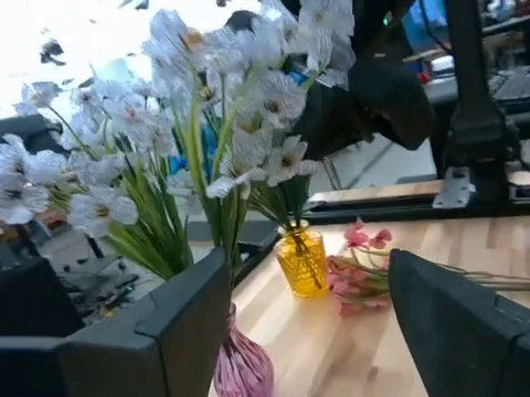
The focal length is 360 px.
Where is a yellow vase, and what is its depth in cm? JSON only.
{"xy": [300, 246], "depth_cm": 49.8}
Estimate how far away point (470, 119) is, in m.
0.507
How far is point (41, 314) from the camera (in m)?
2.262
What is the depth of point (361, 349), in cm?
38.7
